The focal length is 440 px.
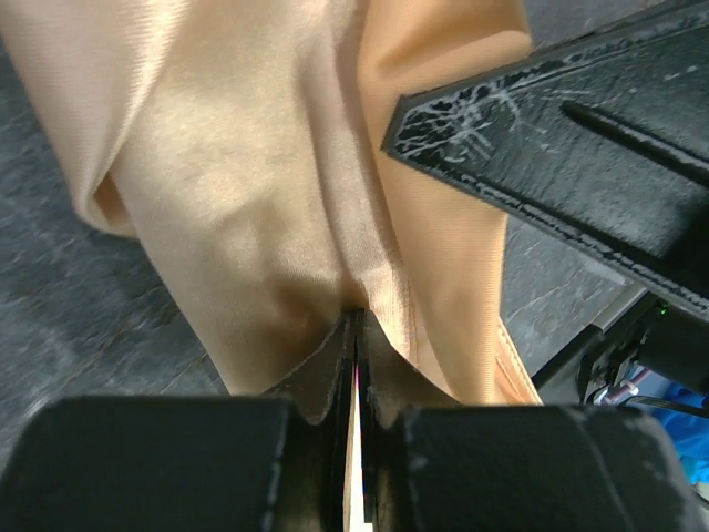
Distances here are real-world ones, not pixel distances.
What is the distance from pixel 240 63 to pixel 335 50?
2.6 centimetres

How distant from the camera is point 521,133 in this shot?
89mm

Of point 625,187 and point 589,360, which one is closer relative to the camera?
point 625,187

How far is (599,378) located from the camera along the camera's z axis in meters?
0.367

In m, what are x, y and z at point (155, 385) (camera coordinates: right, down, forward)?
(-0.056, 0.032, 0.117)

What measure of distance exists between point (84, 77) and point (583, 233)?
0.335ft

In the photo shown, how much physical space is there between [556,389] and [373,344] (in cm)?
27.5

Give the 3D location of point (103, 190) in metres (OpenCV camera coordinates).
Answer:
(-0.053, -0.016, 0.089)

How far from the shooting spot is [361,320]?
0.137 meters

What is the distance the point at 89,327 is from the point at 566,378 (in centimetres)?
33.6

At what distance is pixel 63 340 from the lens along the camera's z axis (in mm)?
98

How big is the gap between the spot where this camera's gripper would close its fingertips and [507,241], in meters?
0.095

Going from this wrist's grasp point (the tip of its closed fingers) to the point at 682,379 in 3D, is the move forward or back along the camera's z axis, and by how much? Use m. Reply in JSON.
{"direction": "forward", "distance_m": 0.212}

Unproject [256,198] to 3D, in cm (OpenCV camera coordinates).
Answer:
(-2.6, -1.7, 10.9)

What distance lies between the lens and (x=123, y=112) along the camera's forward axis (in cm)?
8.1

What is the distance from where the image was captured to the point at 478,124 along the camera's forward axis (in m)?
0.089

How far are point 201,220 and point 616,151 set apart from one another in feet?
0.297

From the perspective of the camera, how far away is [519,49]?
0.090 m

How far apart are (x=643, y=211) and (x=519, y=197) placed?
2.6 centimetres

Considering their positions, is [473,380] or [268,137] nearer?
[268,137]

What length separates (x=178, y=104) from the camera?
0.089 meters

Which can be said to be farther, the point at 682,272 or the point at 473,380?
the point at 473,380

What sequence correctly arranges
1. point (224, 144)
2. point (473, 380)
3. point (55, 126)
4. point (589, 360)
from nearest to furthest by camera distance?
point (55, 126), point (224, 144), point (473, 380), point (589, 360)

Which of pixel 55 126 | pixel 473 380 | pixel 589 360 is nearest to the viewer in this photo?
pixel 55 126

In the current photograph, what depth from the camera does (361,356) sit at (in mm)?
110

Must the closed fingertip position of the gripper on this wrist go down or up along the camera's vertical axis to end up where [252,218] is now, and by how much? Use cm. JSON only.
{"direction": "up", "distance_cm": 3.1}

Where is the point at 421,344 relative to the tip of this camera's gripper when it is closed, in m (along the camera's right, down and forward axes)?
(0.024, 0.010, 0.014)
